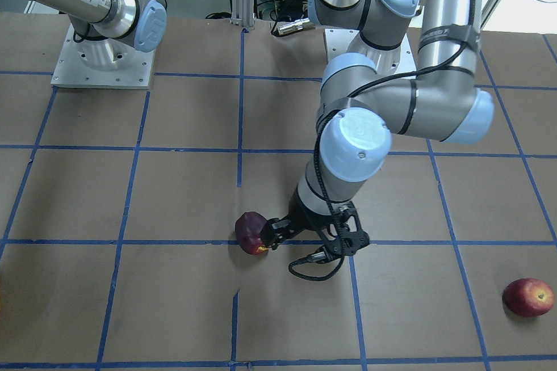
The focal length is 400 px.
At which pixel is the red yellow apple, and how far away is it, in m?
(523, 296), 0.766 m
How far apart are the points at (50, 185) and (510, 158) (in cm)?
111.0
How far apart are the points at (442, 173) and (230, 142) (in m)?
0.522
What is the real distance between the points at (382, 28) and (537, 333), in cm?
74.6
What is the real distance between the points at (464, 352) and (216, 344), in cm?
47.8
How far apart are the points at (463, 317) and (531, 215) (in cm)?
31.7
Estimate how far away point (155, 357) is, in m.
0.733
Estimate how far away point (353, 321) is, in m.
0.781
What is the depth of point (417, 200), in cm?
92.6
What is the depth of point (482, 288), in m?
0.830
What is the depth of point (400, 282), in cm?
82.7
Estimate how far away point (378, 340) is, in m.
0.768
